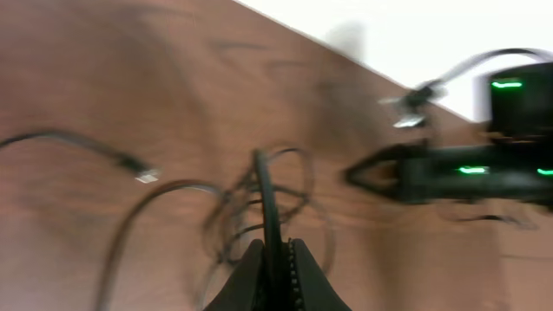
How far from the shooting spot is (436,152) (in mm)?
296

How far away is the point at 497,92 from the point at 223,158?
1.007 ft

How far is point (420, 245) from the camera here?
0.583 metres

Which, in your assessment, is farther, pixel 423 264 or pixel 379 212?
pixel 423 264

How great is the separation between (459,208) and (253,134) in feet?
2.035

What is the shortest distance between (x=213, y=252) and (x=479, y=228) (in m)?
0.771

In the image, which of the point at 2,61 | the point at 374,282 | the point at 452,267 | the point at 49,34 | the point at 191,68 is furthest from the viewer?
the point at 452,267

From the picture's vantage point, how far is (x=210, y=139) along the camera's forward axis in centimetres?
36.7

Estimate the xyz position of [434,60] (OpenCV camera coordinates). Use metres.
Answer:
(0.343, -0.208, 0.606)

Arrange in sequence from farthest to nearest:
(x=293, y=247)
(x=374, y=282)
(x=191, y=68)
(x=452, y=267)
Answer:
(x=452, y=267)
(x=374, y=282)
(x=191, y=68)
(x=293, y=247)

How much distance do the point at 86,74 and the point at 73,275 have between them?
0.203 m

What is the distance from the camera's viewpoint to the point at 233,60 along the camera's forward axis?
41.7 cm

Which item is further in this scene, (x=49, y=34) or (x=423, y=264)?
(x=423, y=264)

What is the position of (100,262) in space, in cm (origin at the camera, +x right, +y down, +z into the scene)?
(-17.0, 10.4, 27.0)

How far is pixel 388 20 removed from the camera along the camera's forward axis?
495 millimetres

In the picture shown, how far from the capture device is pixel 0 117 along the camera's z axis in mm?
254

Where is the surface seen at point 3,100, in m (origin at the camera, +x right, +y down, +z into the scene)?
(-0.249, -0.050, 0.257)

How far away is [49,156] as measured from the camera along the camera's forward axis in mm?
267

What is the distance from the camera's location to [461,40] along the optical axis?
1.792 feet

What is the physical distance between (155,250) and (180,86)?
0.200m

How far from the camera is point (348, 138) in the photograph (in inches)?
20.76

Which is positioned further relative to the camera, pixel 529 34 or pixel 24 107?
pixel 529 34

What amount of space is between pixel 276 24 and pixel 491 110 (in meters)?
0.352
